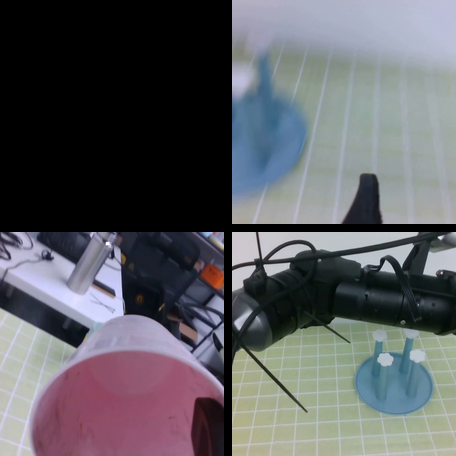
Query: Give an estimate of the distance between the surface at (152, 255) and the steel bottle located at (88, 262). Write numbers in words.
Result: one hundred thirty-four centimetres
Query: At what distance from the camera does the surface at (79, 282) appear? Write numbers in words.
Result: ninety-seven centimetres
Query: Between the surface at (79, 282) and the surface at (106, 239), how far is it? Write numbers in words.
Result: seventeen centimetres
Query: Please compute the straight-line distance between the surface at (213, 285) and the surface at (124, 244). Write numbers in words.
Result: eighty-nine centimetres
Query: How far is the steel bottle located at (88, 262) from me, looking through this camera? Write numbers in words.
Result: ninety-four centimetres
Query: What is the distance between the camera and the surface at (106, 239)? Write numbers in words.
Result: ninety centimetres
